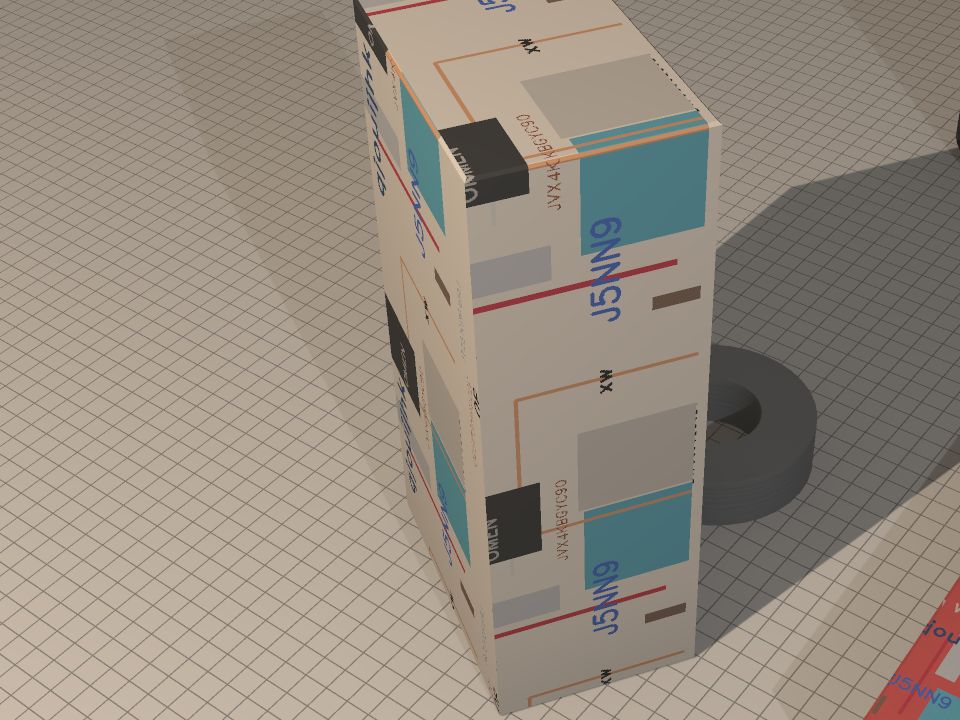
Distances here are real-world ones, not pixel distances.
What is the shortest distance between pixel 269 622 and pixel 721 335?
0.654ft

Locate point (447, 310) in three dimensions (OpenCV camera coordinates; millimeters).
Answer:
(-8, -12, 396)

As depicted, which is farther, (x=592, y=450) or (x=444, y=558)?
(x=444, y=558)

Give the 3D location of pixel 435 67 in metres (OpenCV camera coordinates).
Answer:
(-0.010, -0.069, 0.385)

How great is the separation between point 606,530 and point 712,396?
0.131 metres

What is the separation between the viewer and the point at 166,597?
0.505 meters

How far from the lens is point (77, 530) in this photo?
20.84 inches

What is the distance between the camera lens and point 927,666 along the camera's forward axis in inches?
16.88

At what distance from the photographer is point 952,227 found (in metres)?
0.634

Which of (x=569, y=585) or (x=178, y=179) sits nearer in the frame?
(x=569, y=585)

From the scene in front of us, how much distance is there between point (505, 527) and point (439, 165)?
101 mm

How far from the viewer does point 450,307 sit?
392 millimetres

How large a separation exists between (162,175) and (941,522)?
355 mm

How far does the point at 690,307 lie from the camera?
1.282 feet

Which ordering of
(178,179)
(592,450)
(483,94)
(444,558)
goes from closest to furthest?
(483,94) → (592,450) → (444,558) → (178,179)

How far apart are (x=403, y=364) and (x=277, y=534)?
8.5 centimetres

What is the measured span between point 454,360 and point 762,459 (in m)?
0.148

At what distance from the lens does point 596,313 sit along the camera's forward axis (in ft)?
1.254

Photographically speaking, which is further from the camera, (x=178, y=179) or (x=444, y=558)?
(x=178, y=179)

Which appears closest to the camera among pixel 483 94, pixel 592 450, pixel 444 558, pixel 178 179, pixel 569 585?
pixel 483 94

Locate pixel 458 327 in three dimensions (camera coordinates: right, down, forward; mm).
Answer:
(-5, -8, 389)

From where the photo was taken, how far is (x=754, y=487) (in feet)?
1.668

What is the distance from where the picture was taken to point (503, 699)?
459 millimetres
